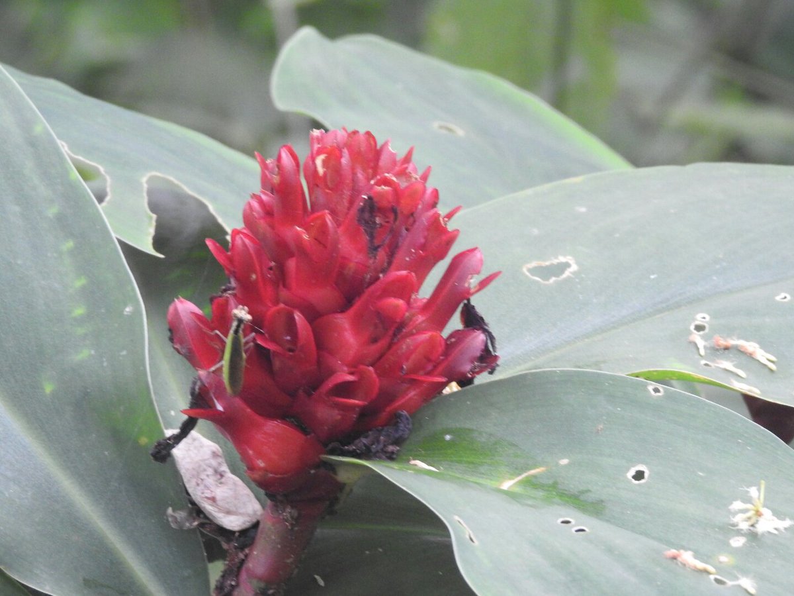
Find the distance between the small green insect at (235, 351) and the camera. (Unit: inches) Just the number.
11.6
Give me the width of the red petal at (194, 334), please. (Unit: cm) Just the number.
1.1
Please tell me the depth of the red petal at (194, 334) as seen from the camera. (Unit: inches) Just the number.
12.6
